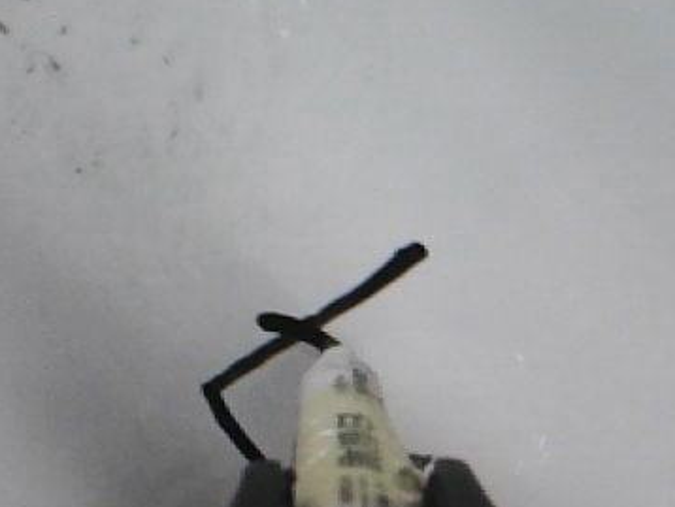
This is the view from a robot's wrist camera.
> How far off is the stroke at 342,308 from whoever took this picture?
19.8 cm
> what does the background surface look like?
It's a smooth, whitish-grey surface with a few small dark specks at the upper left.
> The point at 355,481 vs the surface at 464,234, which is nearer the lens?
the point at 355,481
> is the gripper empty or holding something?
holding something
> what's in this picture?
A pale, tapered object with dark printing is held between dark gripper tips over a whitish surface with thick black lines on it.
